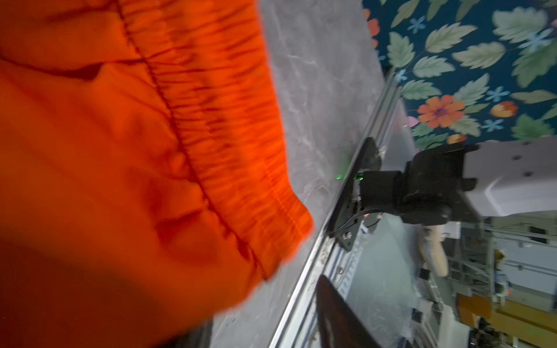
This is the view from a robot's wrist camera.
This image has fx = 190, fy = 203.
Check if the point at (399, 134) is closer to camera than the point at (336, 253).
No.

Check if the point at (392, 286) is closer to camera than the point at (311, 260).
No.

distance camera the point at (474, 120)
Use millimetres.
462 millimeters, roughly.

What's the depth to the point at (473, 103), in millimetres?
Estimated at 441 millimeters.

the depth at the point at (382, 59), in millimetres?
The point at (382, 59) sits about 472 millimeters away.

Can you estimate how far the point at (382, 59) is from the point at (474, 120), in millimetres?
About 255 millimeters apart.

